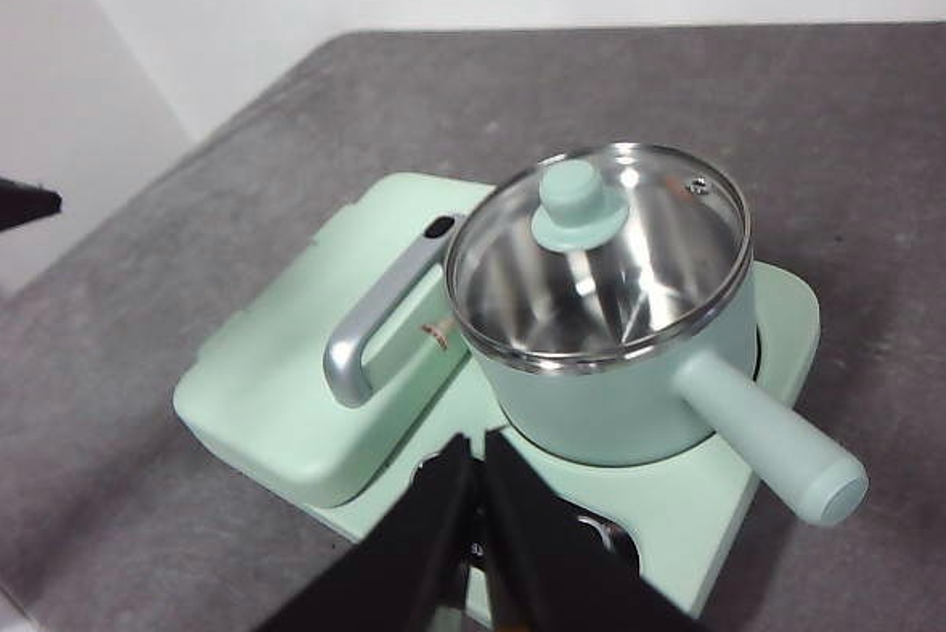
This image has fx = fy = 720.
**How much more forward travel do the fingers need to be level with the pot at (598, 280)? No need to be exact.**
About 222 millimetres

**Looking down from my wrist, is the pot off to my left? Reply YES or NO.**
NO

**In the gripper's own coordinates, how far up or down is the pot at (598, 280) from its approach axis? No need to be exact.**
Down 53 millimetres

